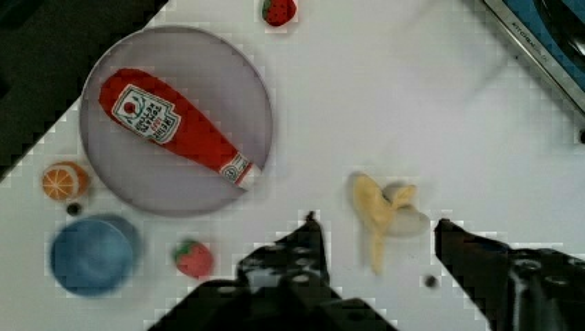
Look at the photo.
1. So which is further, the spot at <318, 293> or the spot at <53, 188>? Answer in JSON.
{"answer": "spot at <53, 188>"}
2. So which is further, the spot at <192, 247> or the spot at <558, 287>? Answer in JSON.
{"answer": "spot at <192, 247>"}
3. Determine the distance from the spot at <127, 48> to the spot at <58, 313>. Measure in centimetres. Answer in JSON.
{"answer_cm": 37.2}
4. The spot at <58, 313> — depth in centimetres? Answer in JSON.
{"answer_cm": 57.8}
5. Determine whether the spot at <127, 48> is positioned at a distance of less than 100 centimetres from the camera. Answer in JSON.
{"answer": true}
